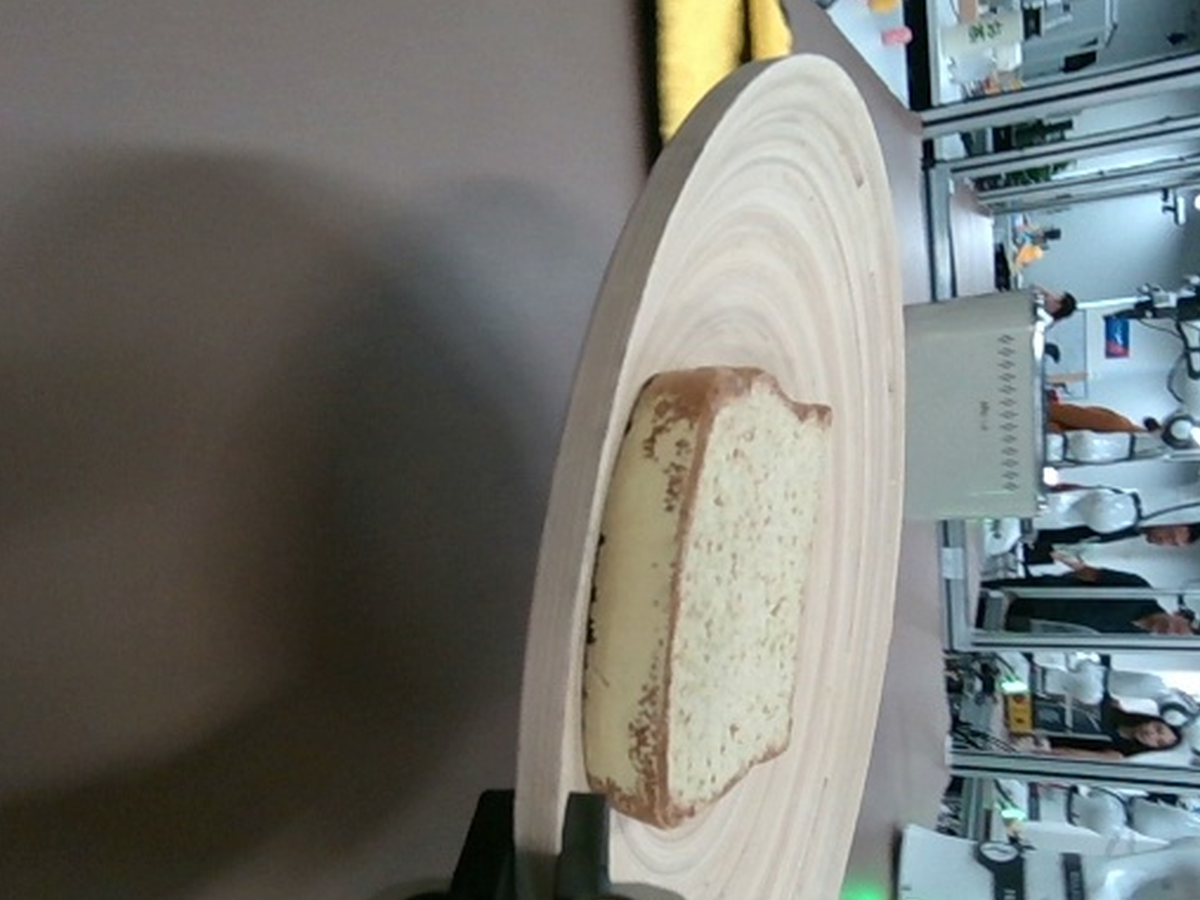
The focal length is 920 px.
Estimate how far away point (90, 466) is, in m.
0.182
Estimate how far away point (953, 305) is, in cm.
101.2
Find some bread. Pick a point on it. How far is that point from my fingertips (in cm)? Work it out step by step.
Where the fingertips would meet: at (540, 880), depth ≈ 16.4 cm
Bread: at (709, 518), depth ≈ 17.3 cm
Ahead = object depth − fingertip depth = 17.3 − 16.4 = 0.9 cm
Right of the fingertips ≈ 3.1 cm
Down from the fingertips ≈ -6.5 cm
Total distance = √(ahead² + right² + down²) = √(0.9² + 3.1² + (-6.5)²) = 7.3 cm
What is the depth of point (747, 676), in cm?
20.7
